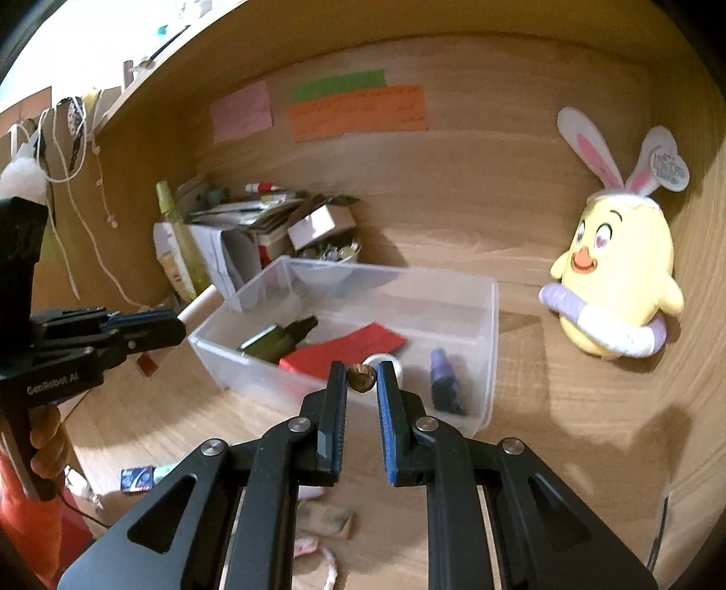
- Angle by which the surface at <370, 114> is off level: 89°
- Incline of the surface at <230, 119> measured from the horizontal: 89°
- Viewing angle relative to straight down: 56°
